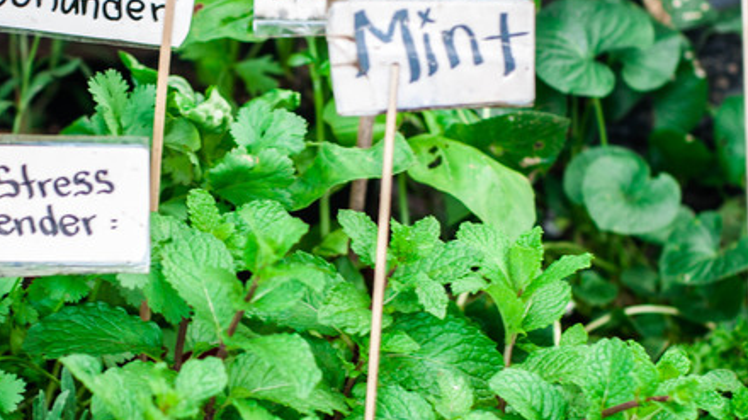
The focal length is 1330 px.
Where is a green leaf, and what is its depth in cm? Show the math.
Pixel: (92, 334)
Endpoints: (28, 334), (160, 332)
Apparent size = sqrt((160 - 28)**2 + (334 - 332)**2) = 132 px
True size ~ 5.2 cm
Distance = focal length * true size / apparent size = 1330 * 5.2 / 132 = 52.4 cm
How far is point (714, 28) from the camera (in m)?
0.767
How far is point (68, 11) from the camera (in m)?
0.546
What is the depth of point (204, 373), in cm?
45.1
